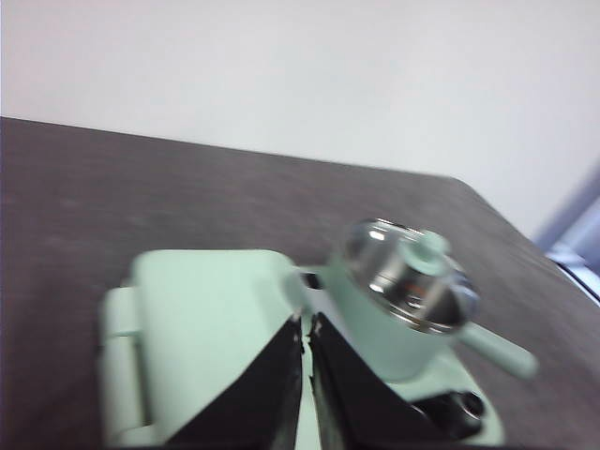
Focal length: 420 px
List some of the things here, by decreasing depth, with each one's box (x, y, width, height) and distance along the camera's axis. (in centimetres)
mint green toy pot: [325, 219, 212, 163], 44.3 cm
mint green toy stove: [98, 249, 405, 201], 35.1 cm

